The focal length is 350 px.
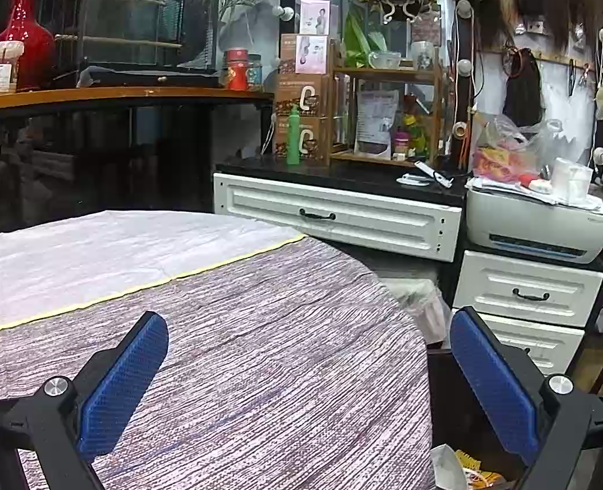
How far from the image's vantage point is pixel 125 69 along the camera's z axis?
0.822m

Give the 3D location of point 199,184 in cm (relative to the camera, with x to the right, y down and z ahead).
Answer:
(-49.7, -28.9, 165.2)

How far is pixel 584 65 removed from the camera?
794 mm

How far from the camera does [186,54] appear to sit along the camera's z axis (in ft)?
4.300

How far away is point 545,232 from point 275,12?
1261 millimetres

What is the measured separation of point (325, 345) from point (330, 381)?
53 mm

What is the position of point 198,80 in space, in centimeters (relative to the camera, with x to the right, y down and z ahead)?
(-36.3, -56.3, 108.6)

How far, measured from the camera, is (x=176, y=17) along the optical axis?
1300 mm

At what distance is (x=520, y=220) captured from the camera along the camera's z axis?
28.53 inches

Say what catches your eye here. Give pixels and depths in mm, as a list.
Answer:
- purple tablecloth (222, 401): 264 mm

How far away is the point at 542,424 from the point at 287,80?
4.249 feet

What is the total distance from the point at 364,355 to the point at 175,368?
177mm

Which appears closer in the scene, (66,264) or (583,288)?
(66,264)

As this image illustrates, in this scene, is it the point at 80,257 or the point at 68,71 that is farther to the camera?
the point at 68,71

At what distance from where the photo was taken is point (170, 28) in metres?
1.304

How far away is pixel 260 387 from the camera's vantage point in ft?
0.927

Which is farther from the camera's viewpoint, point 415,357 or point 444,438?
point 444,438

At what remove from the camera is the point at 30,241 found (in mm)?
523
